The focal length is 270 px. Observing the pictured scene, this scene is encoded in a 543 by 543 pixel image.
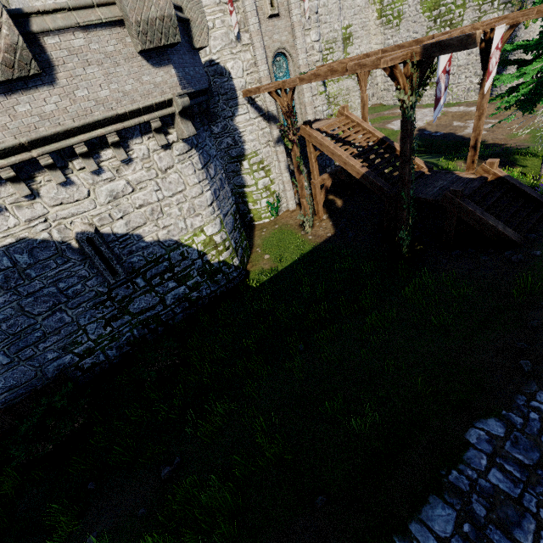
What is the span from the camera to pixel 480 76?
28078 mm

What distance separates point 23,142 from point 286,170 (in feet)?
43.9

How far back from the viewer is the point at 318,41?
16688mm

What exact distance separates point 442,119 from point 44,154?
3162 cm

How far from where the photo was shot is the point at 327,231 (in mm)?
16297

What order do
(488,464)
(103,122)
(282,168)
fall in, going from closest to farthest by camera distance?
(488,464)
(103,122)
(282,168)

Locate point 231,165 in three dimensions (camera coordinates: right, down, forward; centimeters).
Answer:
(-255, -675, 1720)

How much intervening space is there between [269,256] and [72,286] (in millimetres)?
9244

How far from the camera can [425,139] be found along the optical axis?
23.4 m

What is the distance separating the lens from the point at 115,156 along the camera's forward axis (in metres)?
9.24

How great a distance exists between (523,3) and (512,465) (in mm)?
36721

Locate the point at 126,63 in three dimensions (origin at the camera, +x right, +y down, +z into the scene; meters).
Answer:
(-4.39, -6.32, 8.23)

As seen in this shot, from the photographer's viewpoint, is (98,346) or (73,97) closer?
(73,97)

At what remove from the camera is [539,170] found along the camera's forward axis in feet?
47.8

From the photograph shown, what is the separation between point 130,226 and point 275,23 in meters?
13.7

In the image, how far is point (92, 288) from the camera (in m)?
10.3

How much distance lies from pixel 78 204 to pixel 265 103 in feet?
38.7

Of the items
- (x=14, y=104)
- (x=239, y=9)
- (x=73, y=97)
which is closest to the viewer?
(x=14, y=104)

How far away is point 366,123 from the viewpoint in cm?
1530

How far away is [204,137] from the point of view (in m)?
11.9

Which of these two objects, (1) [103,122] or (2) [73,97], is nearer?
(2) [73,97]

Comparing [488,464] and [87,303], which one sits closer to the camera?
[488,464]

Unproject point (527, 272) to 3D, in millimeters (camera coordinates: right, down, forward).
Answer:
(7626, 38, 8094)
